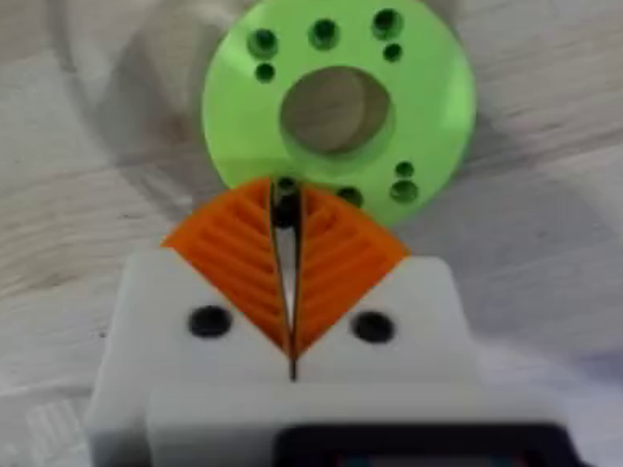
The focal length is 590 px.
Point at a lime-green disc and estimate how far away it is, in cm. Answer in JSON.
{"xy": [336, 21], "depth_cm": 18.2}
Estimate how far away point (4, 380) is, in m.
0.274
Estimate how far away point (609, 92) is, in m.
0.206
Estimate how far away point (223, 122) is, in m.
0.196
